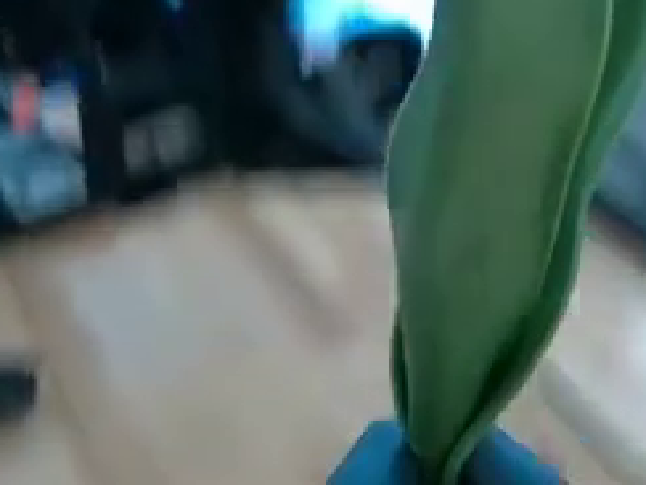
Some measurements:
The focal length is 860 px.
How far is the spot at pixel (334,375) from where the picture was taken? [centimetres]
About 47.4 cm.
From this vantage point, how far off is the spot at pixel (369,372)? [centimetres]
About 47.2 cm.
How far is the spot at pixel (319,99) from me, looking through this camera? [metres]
About 0.388 m.
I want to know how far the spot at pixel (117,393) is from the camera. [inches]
About 18.5 in.
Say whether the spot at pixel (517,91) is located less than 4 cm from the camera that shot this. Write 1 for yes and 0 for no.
0
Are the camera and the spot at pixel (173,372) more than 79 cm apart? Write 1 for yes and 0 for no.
0
